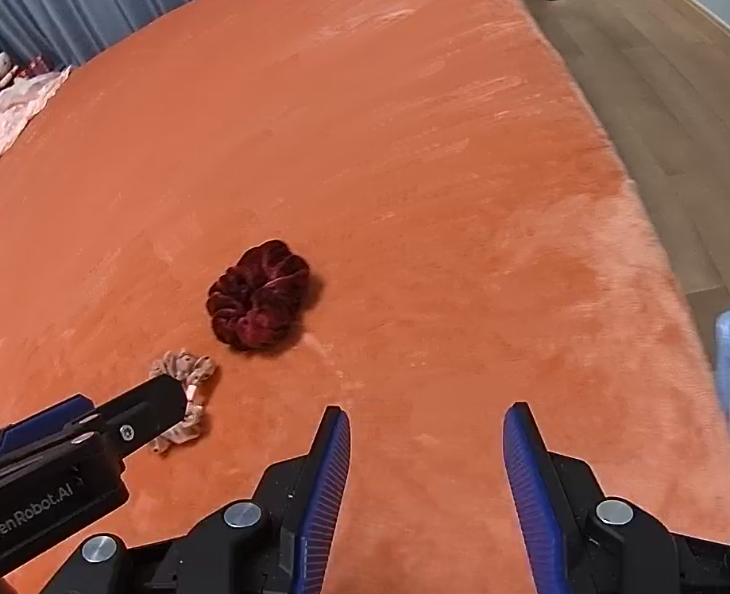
Depth check: which is nearer the camera, the spot at pixel (533, 328) or the spot at pixel (646, 396)? -> the spot at pixel (646, 396)
Please report the distance between the lens and the spot at pixel (35, 409). -> 15.3 inches
The spot at pixel (581, 313) and the spot at pixel (67, 46): which is further from the camera? -> the spot at pixel (67, 46)
Does the camera see the spot at pixel (315, 375) at a greater distance than the spot at pixel (53, 524)? Answer yes or no. -> yes
Estimate how far the spot at pixel (315, 375) lies from the spot at pixel (533, 328) in the physical scene. -> 5.2 inches
Straight-line distance, the spot at pixel (35, 409) to the spot at pixel (67, 46)? -> 85.4 inches
